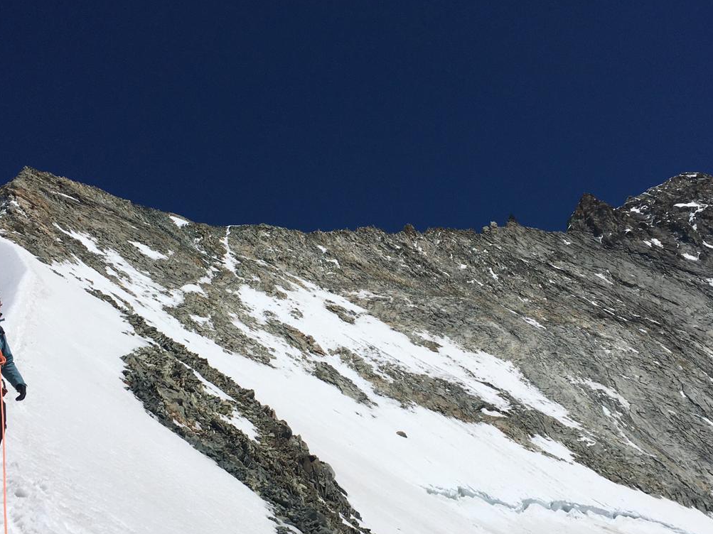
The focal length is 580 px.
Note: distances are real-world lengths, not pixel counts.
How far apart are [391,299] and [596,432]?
1877 cm

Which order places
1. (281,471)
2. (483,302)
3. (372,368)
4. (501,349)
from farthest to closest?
1. (483,302)
2. (501,349)
3. (372,368)
4. (281,471)

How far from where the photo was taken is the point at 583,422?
124ft

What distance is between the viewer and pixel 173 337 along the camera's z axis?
24667 millimetres

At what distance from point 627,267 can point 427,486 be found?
60.1m

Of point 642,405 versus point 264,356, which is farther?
point 642,405

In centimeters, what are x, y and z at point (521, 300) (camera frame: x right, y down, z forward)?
(1615, 329, 5569)

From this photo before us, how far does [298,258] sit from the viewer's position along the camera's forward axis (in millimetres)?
52316

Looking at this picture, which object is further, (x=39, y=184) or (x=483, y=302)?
(x=483, y=302)

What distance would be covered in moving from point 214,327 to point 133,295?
14.4 ft

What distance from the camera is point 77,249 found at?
30526mm

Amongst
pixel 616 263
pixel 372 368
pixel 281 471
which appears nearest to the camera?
pixel 281 471

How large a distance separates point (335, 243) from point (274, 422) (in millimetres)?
41418

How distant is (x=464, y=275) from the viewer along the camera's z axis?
59175 mm

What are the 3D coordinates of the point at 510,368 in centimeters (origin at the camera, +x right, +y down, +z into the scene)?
(1148, 757, 4218)

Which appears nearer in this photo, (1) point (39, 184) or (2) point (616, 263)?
(1) point (39, 184)

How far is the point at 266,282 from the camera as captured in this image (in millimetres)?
44497

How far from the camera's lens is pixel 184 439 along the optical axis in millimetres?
11958

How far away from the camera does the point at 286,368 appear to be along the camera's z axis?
98.1 ft

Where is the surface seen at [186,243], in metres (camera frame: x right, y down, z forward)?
(-13.56, -1.78, 46.82)

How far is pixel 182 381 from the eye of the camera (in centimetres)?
1597

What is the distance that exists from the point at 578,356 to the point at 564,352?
116 cm

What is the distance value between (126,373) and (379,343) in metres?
27.0
